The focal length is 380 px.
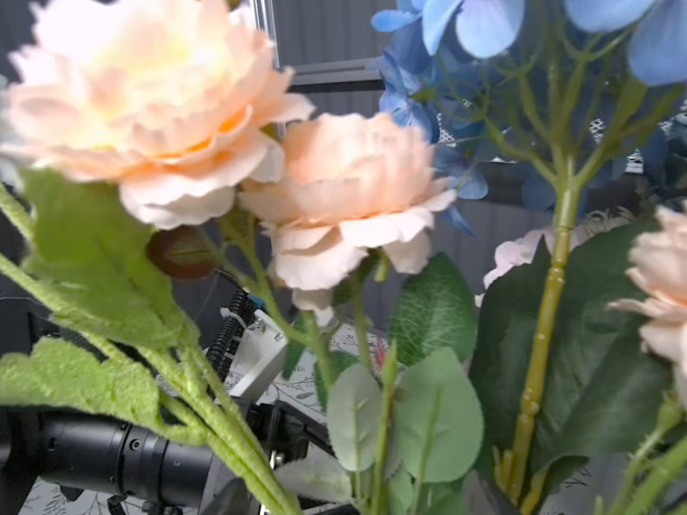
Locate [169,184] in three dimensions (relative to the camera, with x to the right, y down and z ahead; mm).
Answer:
(-35, -14, 82)

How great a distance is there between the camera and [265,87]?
0.090 metres

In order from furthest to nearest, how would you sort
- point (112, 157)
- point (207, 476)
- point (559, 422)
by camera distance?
point (207, 476) → point (559, 422) → point (112, 157)

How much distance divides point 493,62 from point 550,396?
0.123m

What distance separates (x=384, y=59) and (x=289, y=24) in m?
0.649

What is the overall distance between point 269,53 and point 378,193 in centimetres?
4.0

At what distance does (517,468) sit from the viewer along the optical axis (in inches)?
5.99

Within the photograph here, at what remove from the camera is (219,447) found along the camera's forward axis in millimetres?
130

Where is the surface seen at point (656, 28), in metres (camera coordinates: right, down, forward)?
(0.079, -0.053, 0.095)

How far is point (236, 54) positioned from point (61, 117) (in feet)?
0.119

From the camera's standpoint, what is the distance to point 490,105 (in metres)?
0.152

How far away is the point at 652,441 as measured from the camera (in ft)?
0.363

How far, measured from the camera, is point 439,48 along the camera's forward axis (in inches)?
5.37

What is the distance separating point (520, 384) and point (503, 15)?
13.7 centimetres

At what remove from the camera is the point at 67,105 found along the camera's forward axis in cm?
8.1

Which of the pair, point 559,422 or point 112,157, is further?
point 559,422

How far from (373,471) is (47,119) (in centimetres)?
13.6

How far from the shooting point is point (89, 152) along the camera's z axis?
3.13 inches

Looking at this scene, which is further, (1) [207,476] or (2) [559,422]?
(1) [207,476]

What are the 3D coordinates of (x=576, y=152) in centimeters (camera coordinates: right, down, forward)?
(9.0, -3.7, 14.4)

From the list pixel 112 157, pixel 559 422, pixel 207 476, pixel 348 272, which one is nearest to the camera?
pixel 112 157

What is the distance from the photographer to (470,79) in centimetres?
14.5

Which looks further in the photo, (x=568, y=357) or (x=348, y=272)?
(x=568, y=357)
